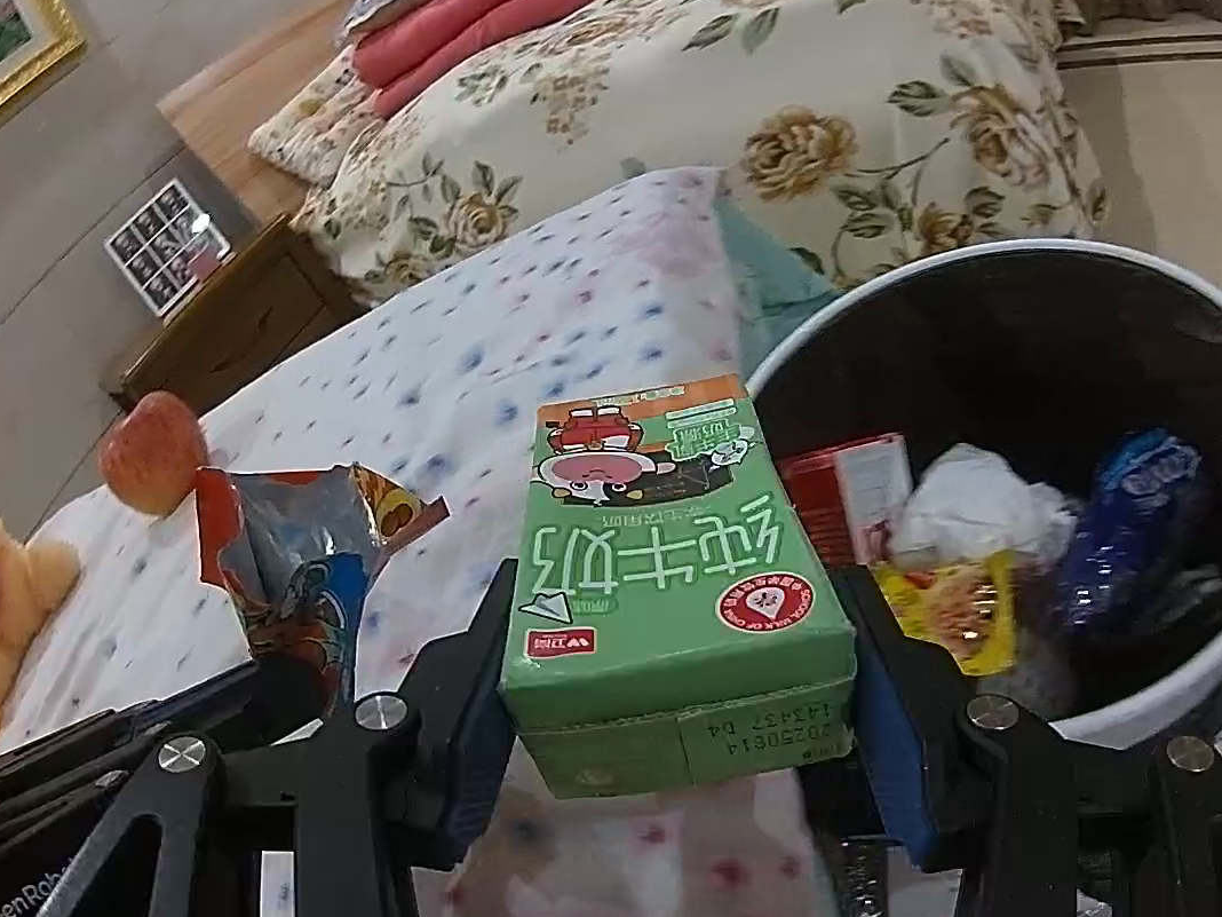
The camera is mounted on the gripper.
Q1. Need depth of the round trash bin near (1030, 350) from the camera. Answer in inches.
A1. About 10.7 in from the camera.

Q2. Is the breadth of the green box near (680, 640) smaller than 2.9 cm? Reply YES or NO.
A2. NO.

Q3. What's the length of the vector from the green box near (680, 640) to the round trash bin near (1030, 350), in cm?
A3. Roughly 24.2 cm.

